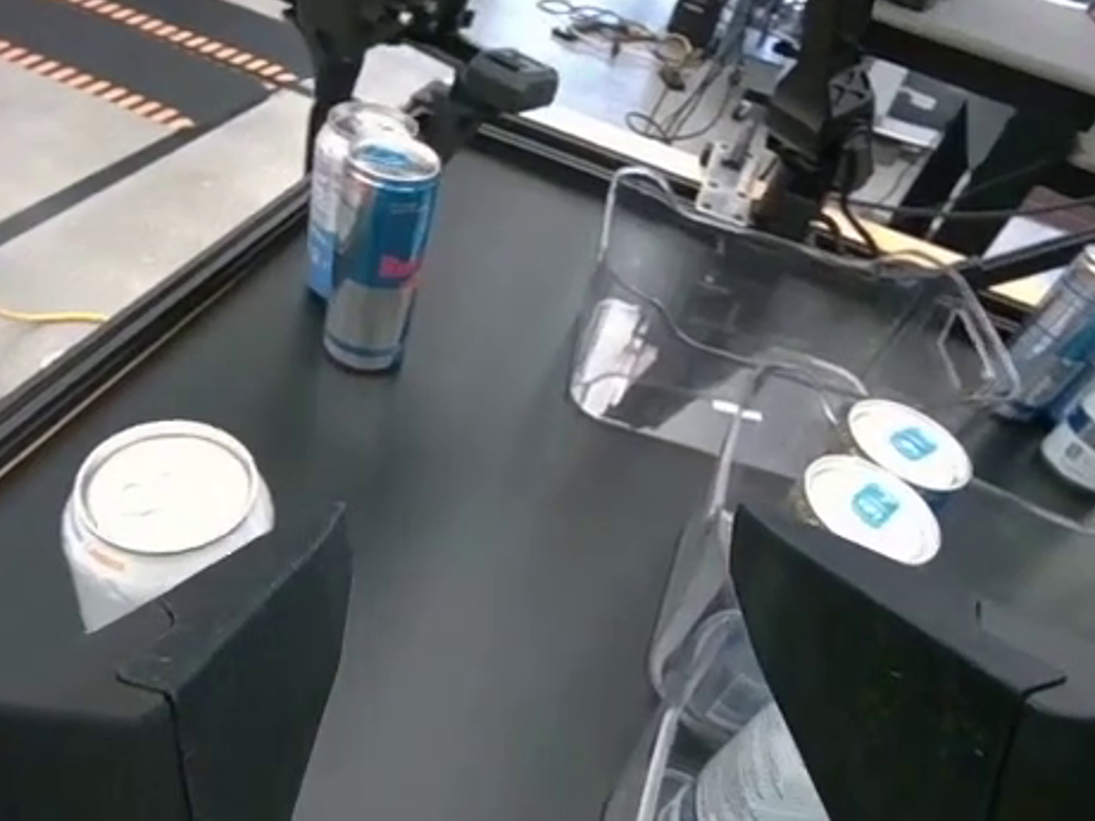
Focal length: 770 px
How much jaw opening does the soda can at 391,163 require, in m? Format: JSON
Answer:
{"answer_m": 0.046}
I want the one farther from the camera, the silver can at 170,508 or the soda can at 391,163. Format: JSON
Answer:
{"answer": "soda can"}
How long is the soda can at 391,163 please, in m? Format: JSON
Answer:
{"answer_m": 0.141}
